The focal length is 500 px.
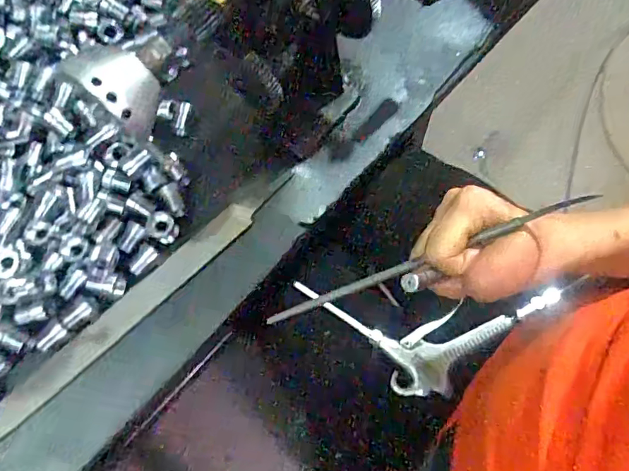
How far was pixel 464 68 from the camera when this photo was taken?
1.608 ft

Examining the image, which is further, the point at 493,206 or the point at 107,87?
the point at 493,206

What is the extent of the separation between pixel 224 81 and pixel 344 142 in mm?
115

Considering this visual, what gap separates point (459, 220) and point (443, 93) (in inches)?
9.07

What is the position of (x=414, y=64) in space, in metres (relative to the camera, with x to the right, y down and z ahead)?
(0.095, -0.162, 0.471)

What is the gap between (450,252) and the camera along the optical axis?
0.948ft

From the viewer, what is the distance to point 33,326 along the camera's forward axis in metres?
0.39

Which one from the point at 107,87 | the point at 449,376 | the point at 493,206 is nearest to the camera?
the point at 107,87

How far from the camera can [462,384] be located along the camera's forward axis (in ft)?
1.42

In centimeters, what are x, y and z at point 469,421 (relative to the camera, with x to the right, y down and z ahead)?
(13.1, 15.8, 41.8)

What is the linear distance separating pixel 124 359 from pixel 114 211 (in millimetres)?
117

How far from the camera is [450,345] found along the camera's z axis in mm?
440

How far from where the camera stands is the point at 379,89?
458 mm

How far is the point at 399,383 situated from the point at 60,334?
27.5 cm

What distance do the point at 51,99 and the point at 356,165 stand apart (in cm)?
25.9

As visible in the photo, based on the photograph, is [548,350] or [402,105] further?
[402,105]

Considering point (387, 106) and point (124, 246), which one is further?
point (387, 106)

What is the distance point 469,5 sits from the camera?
0.50 metres

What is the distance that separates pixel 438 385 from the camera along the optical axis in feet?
1.43

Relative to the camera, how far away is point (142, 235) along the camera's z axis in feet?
1.31

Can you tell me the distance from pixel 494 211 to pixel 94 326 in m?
0.30

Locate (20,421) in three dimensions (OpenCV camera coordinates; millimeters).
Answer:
(-210, 134, 374)

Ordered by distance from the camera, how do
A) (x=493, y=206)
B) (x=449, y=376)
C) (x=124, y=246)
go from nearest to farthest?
(x=493, y=206) < (x=124, y=246) < (x=449, y=376)
